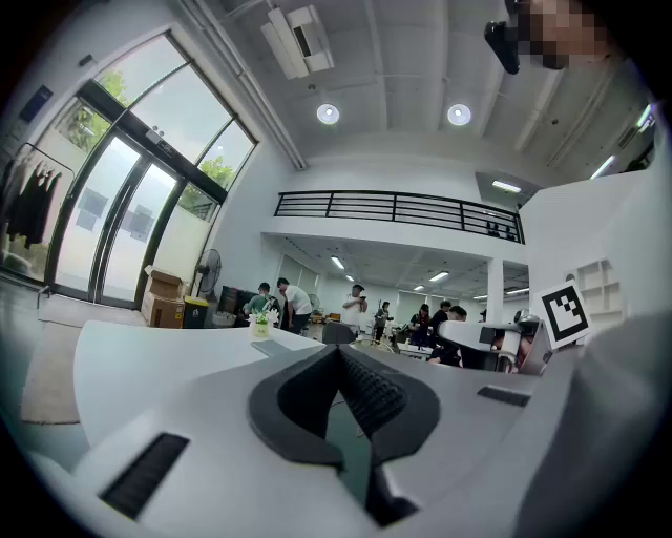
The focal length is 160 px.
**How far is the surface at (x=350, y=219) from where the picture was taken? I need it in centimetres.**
The camera is 320.7 cm from the surface at (x=350, y=219).

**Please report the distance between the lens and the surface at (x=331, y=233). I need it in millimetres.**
Its depth is about 3236 mm.

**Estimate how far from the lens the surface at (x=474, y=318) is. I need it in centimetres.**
It's about 553.3 cm away.

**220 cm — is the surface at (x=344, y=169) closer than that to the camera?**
no

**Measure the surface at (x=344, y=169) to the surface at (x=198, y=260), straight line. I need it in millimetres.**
It comes to 4086 mm.

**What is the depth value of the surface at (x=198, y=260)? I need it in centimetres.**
256.5 cm or so.

